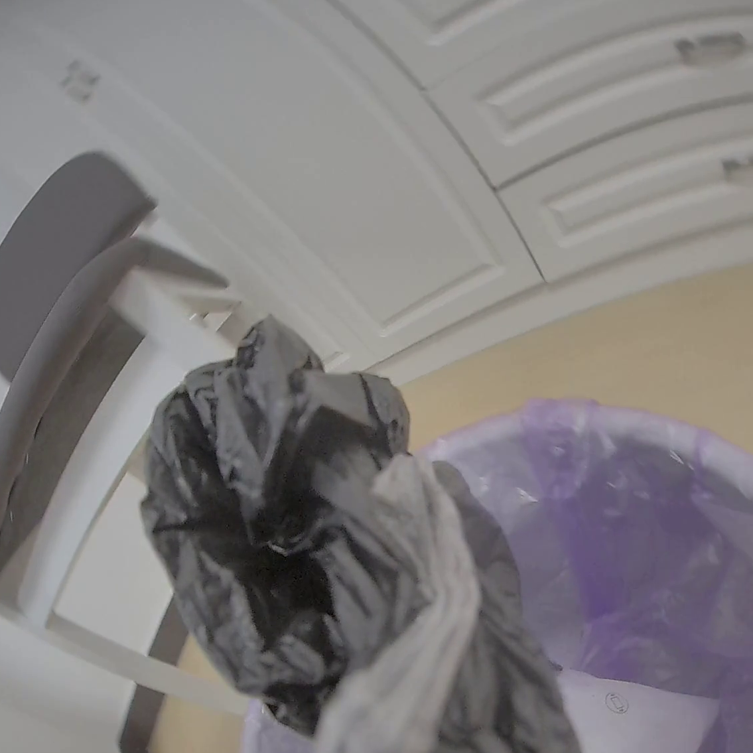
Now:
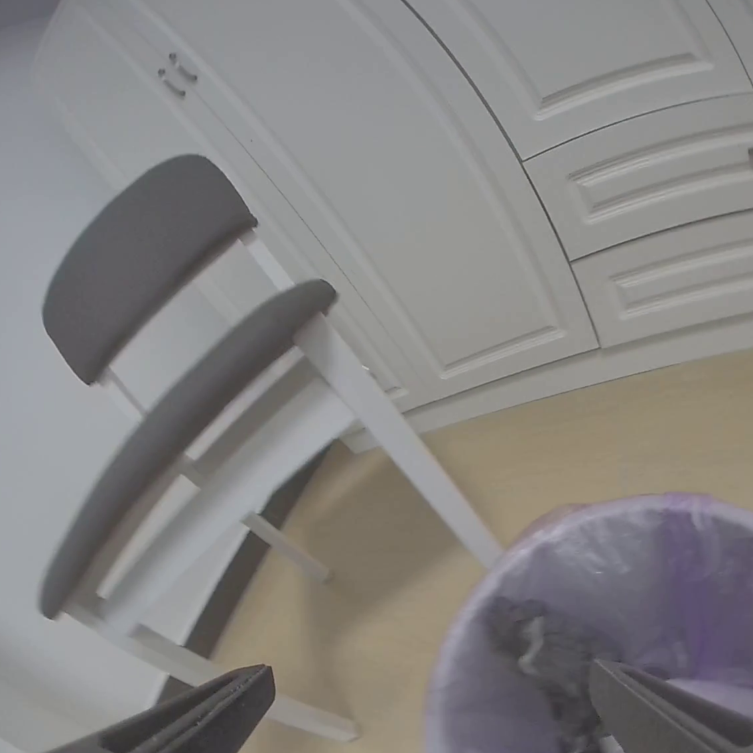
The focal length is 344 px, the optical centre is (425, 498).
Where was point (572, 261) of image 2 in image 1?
[496, 188]
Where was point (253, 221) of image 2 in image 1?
[153, 203]
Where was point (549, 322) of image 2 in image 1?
[484, 260]
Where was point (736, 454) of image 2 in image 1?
[699, 377]
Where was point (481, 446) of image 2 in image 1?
[429, 402]
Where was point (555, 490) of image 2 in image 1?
hidden
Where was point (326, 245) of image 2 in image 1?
[244, 214]
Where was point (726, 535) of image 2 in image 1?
[627, 435]
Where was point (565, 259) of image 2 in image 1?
[488, 186]
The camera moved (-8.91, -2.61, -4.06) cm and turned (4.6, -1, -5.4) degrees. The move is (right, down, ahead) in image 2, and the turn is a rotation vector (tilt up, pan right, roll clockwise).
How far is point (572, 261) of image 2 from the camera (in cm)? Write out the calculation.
Same point in image 1: (496, 188)
Lens distortion: too large to triangulate
Depth ≈ 49.2 cm
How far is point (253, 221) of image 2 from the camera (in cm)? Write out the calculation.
Same point in image 1: (153, 203)
Lens distortion: too large to triangulate
Depth ≈ 39.3 cm
